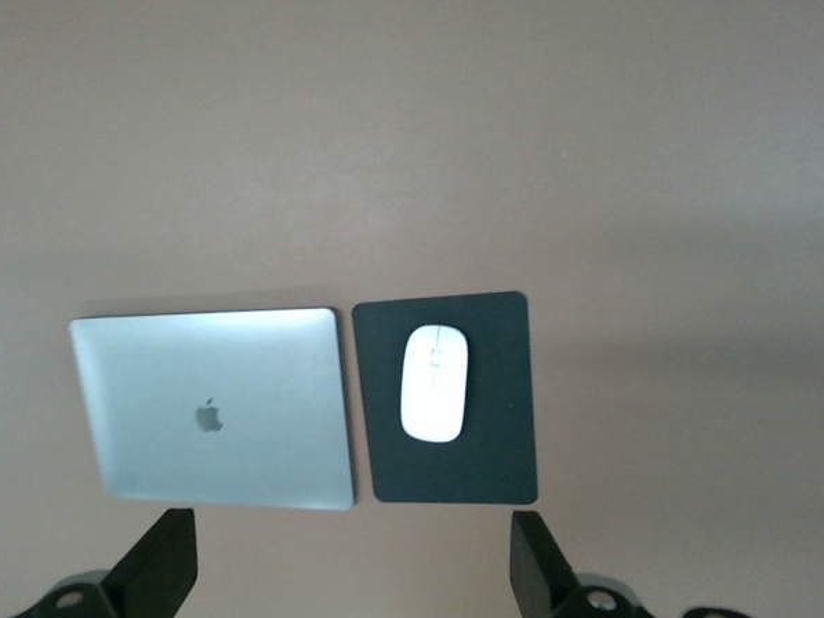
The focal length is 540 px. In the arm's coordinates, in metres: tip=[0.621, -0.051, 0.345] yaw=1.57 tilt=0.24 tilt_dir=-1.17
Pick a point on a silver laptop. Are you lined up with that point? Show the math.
Silver laptop: pixel (218, 407)
Where the gripper would land: (457, 338)
Offset right in the picture ~ -0.248 m
Offset up in the picture ~ -0.079 m
Picture right, in the arm's axes = (cos(yaw), sin(yaw)) = (cos(1.57), sin(1.57)) = (0.001, 1.000)
Picture up, in the arm's axes = (-sin(yaw), cos(yaw)) = (-1.000, 0.001)
Move = offset right * picture right + offset up * picture up = -0.248 * (0.001, 1.000) + (-0.079) * (-1.000, 0.001) = (0.079, -0.248) m
New position = tip + move = (0.621, -0.051) + (0.079, -0.248) = (0.700, -0.299) m
Length of the move = sqrt(0.079**2 + (-0.248)**2) = 0.260 m
Lined up (within 0.02 m)? 0.260 >= 0.02, so no
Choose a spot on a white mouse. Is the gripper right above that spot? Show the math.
White mouse: pixel (435, 355)
Where the gripper would land: (457, 338)
Offset right in the picture ~ -0.020 m
Offset up in the picture ~ -0.015 m
Picture right, in the arm's axes = (cos(yaw), sin(yaw)) = (cos(1.57), sin(1.57)) = (0.001, 1.000)
Picture up, in the arm's axes = (-sin(yaw), cos(yaw)) = (-1.000, 0.001)
Move = offset right * picture right + offset up * picture up = -0.020 * (0.001, 1.000) + (-0.015) * (-1.000, 0.001) = (0.015, -0.020) m
New position = tip + move = (0.621, -0.051) + (0.015, -0.020) = (0.636, -0.071) m
Length of the move = sqrt(0.015**2 + (-0.020)**2) = 0.025 m
Lined up (within 0.02 m)? 0.025 >= 0.02, so no
